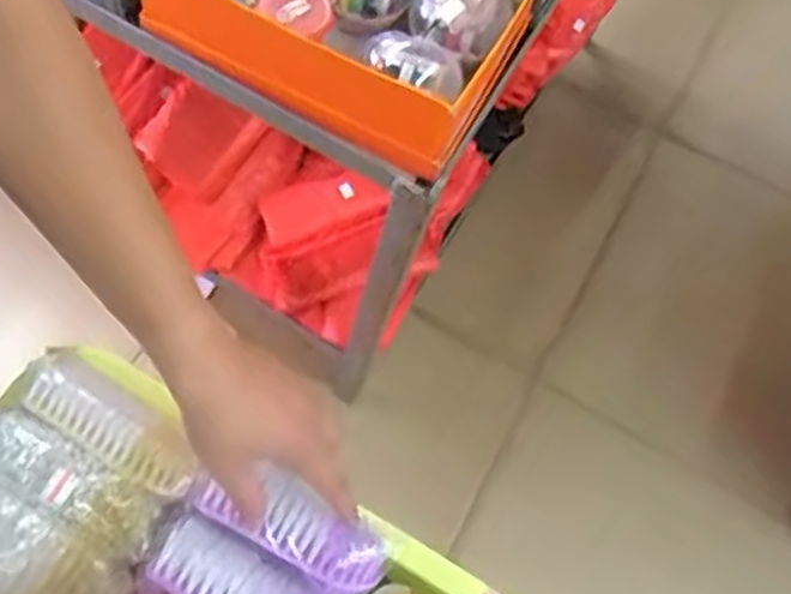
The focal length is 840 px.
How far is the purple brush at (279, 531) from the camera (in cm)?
58.1
